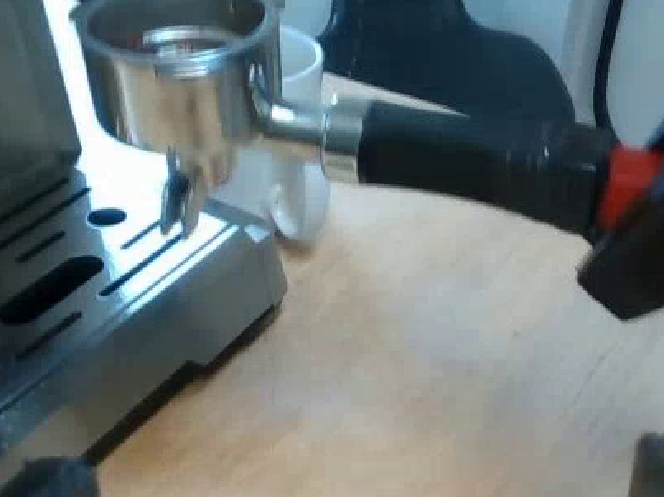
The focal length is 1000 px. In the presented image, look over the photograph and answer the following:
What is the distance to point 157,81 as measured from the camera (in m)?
0.294

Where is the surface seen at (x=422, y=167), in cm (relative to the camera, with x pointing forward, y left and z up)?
(29.3, -2.7, 2.4)

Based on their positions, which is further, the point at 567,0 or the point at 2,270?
the point at 567,0

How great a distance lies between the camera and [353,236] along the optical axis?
0.578 metres

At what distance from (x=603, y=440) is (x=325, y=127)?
22.6cm

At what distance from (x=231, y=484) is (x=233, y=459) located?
0.047ft

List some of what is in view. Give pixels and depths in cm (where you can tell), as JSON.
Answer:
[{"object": "black chair", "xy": [424, 9], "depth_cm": 119.0}, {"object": "wooden table", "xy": [424, 420], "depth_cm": 45.3}, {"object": "metal holder", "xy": [178, 56]}, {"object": "white mug", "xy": [300, 195], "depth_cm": 52.9}]

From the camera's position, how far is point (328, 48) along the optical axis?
115.1cm

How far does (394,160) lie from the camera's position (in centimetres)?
29.6

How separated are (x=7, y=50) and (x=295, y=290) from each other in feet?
0.604

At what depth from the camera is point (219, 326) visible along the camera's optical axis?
18.02 inches

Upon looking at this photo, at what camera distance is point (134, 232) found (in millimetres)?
468

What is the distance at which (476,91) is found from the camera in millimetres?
1127

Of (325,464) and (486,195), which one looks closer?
(486,195)

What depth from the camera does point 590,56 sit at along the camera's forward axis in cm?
145.7

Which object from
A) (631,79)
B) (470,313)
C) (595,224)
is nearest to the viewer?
(595,224)

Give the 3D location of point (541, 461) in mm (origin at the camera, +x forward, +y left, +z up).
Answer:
(434, -92, -94)

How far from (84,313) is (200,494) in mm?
90
